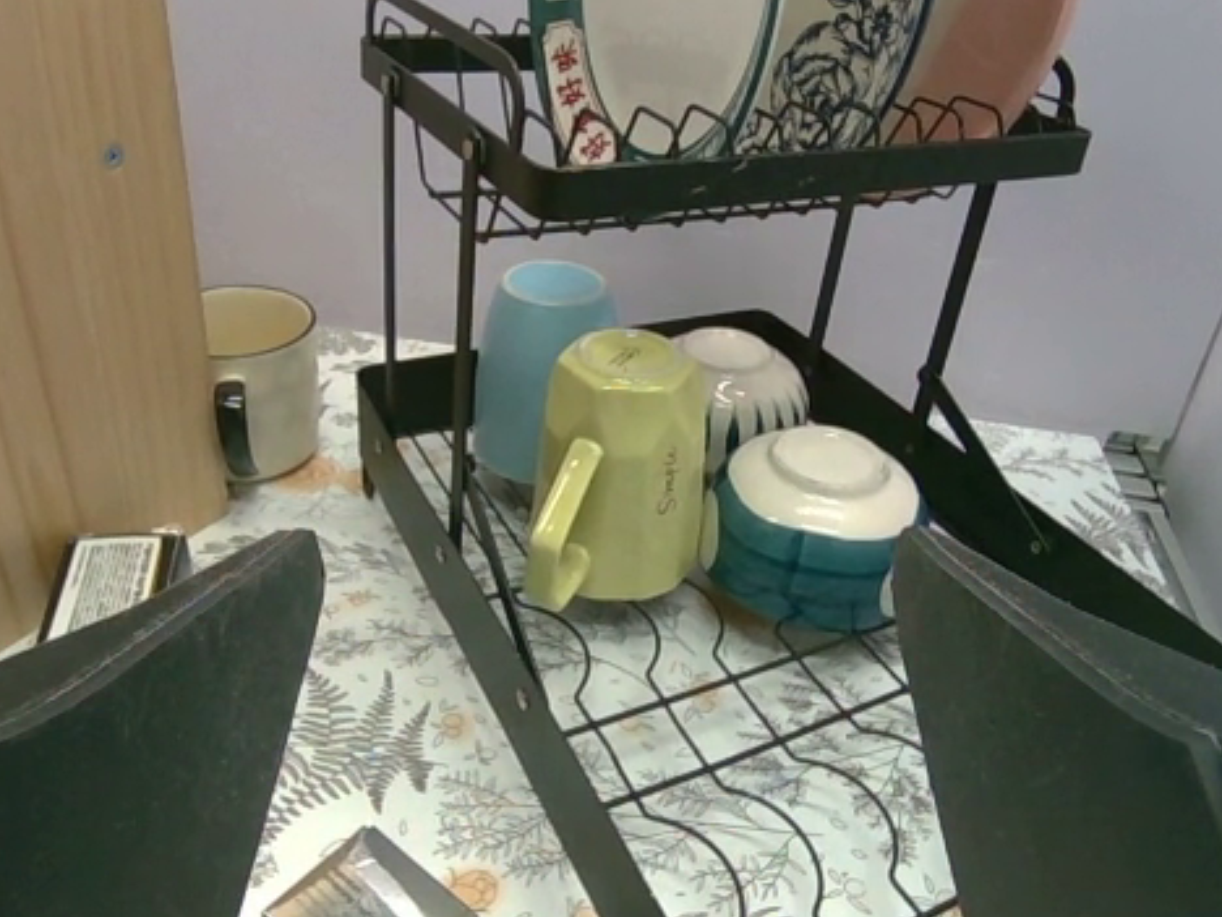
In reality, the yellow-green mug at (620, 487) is 2.9in wide.
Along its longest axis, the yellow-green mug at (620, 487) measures 4.9in.
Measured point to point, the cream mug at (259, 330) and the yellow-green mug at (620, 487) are 10.2in apart.
